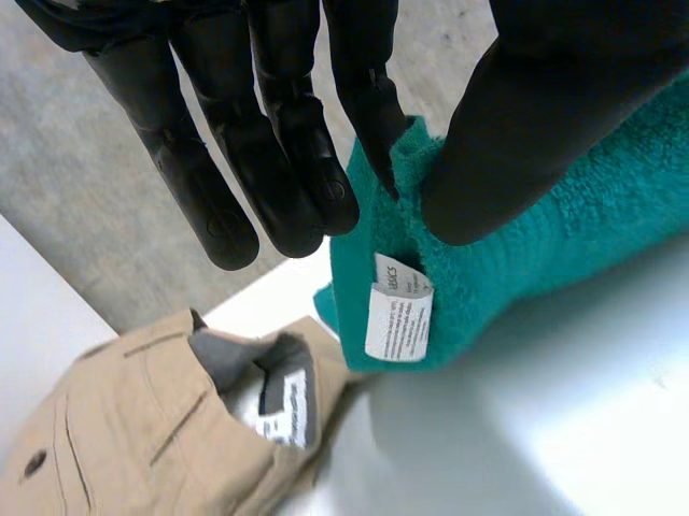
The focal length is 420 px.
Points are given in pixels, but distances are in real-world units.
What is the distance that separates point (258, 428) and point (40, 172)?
50.3 cm

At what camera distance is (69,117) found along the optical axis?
1.791ft

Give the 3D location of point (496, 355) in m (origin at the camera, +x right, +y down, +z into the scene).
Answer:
(0.089, 0.055, 0.247)

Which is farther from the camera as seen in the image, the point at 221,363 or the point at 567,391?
the point at 221,363

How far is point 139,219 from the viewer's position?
0.603 meters

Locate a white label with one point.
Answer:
(396, 312)

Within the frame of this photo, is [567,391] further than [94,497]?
No

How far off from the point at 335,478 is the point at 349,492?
0.048ft

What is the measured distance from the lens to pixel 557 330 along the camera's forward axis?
0.783ft

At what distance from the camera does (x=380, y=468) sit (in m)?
0.230

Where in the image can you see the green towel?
(560, 237)

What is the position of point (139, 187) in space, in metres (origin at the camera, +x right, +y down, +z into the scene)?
(-0.290, -0.104, 0.591)

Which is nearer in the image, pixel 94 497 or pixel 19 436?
pixel 94 497

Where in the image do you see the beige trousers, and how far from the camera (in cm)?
[151,430], 25.4 cm

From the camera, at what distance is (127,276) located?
622mm

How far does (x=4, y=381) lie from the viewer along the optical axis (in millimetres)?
460

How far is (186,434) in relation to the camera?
23.7 cm

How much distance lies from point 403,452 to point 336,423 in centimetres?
5.8

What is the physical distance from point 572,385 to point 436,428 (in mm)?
73

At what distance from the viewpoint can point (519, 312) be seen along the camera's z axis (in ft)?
0.865
